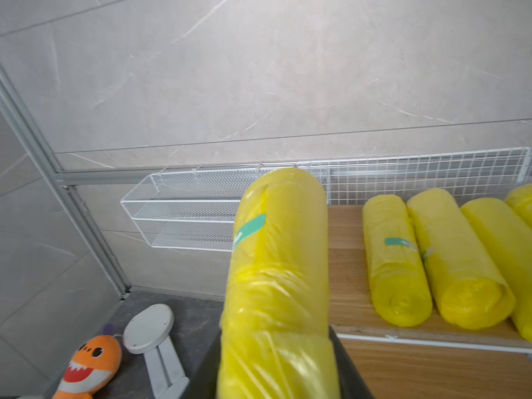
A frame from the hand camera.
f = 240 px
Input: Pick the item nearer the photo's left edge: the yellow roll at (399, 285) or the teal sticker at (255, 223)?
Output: the teal sticker
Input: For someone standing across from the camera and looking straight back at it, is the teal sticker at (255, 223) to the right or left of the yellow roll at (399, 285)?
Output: right
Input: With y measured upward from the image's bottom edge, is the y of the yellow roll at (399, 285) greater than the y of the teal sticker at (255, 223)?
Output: no
